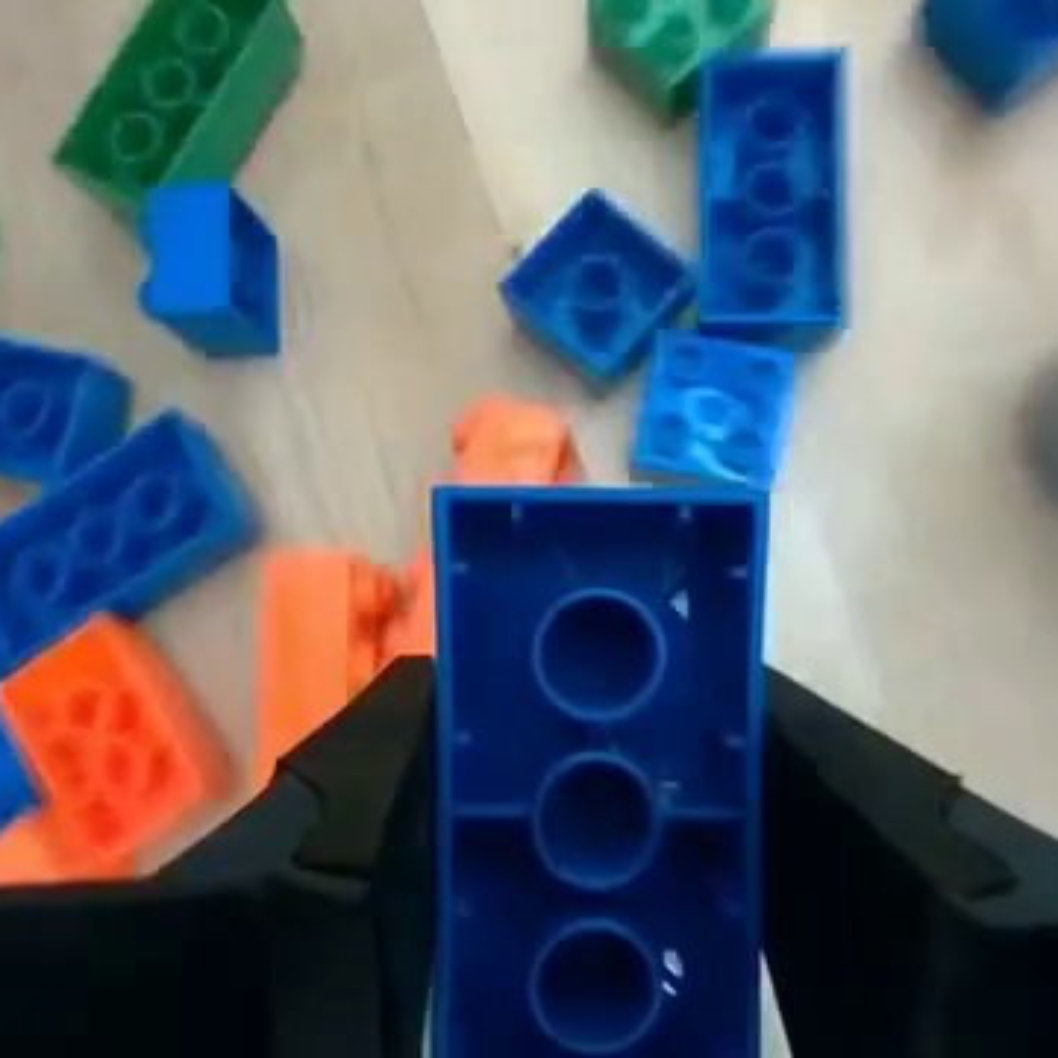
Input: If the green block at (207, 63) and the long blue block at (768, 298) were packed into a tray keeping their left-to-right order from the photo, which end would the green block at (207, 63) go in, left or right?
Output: Left
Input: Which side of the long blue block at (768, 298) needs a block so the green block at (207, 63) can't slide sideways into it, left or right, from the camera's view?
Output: Left
